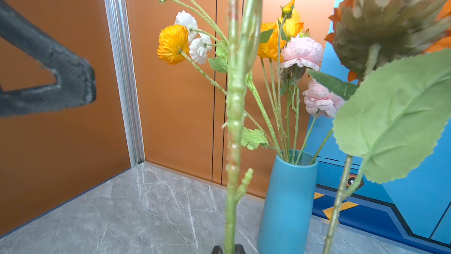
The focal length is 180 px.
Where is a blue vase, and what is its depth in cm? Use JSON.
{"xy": [289, 202], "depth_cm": 31.7}
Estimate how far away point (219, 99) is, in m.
0.56
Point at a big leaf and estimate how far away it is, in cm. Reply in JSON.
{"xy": [394, 117], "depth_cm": 11.6}
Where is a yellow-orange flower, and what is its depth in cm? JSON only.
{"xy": [174, 34], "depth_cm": 28.8}
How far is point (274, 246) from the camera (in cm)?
35.7
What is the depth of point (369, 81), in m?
0.12
